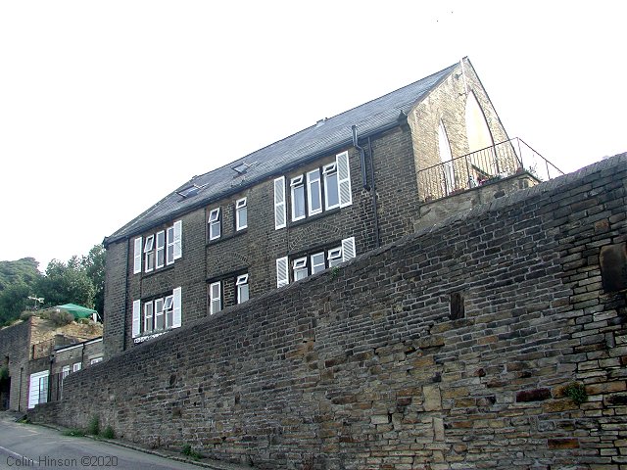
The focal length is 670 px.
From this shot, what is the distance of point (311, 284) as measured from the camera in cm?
1372

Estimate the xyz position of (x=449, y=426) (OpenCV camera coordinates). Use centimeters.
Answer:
(214, 302, 1061)

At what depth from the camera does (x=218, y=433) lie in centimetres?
1524

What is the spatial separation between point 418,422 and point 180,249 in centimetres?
1523

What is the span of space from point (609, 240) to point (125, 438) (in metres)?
14.1

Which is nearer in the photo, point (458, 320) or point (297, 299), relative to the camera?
point (458, 320)

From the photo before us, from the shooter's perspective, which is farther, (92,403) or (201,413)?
(92,403)

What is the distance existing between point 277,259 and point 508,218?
11.4 m

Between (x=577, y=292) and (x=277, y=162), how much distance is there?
1491cm

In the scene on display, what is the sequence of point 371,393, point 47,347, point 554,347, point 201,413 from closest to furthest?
point 554,347
point 371,393
point 201,413
point 47,347

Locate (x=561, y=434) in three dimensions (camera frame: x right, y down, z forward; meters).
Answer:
(3.40, 2.73, 9.20)

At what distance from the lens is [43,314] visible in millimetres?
33844

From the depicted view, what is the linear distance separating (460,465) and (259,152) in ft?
65.1

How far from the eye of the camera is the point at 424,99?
20453 millimetres

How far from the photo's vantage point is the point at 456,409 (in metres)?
10.6

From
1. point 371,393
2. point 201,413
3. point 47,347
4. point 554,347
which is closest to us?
point 554,347

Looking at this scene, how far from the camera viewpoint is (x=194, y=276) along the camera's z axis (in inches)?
932

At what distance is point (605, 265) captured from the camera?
30.3ft

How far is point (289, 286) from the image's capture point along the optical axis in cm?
1420

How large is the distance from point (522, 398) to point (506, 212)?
2828 mm

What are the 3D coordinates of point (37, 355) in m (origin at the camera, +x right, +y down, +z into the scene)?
(-13.22, 5.80, 32.22)

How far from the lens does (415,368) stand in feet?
37.1

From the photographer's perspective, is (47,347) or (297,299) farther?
(47,347)
